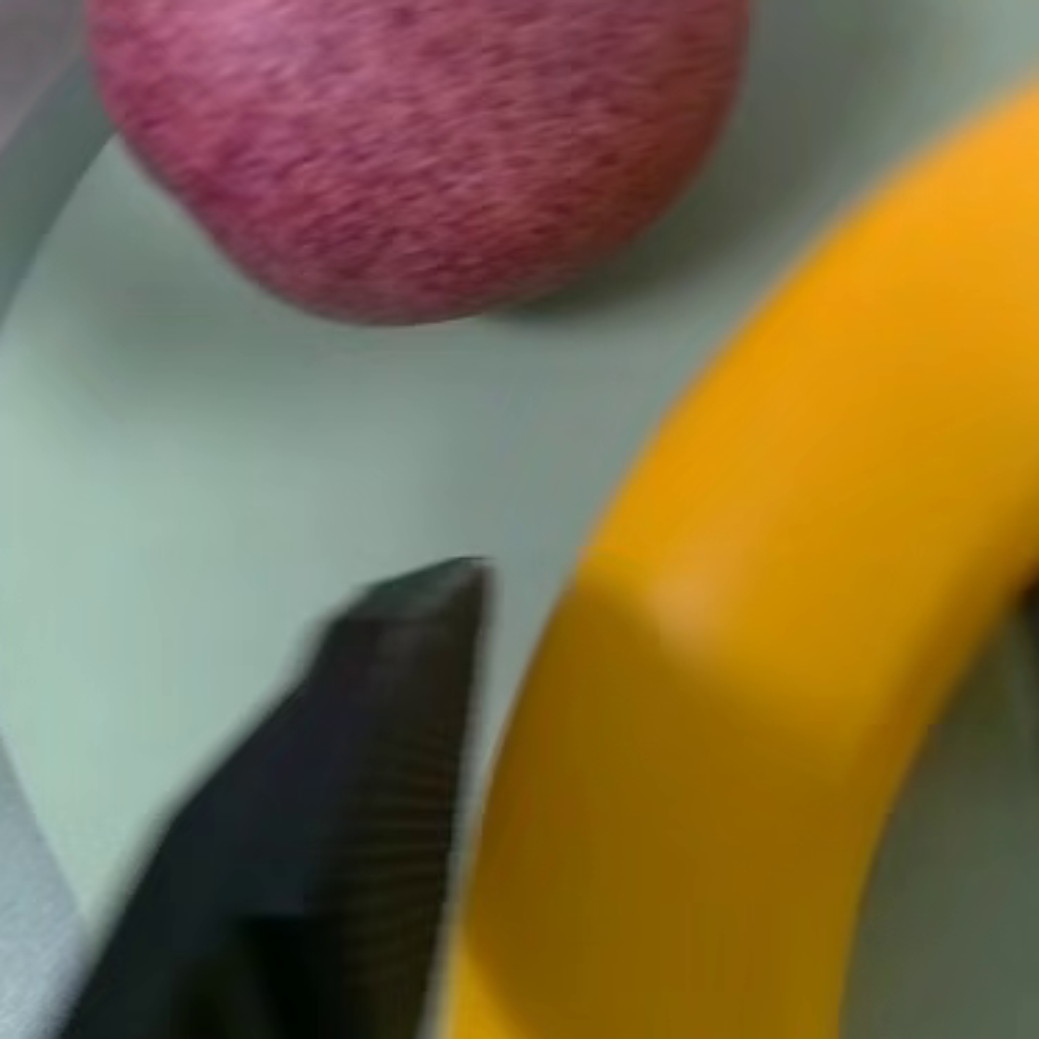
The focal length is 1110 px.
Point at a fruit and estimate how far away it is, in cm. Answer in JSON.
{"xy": [422, 68], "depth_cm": 9.4}
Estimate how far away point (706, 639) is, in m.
0.089
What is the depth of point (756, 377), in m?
0.096
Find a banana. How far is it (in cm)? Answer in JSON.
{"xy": [806, 558], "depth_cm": 9.0}
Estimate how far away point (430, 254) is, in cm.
10.1
